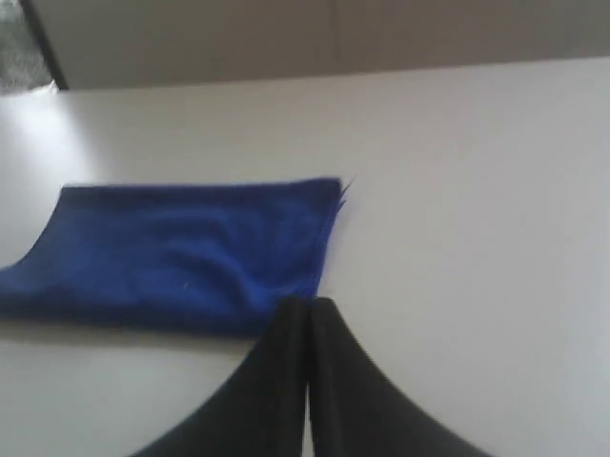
(1) How far does the spot at pixel (306, 111) lie from the point of view of this shot? Answer in a sentence.
Solution: It's roughly 64 cm from the lens.
(2) Report the point-to-point distance between the blue towel at (191, 248) and the spot at pixel (111, 146). Tell me briefly.
Solution: Approximately 32 cm.
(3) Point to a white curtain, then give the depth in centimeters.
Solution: There isn't a white curtain in this view.
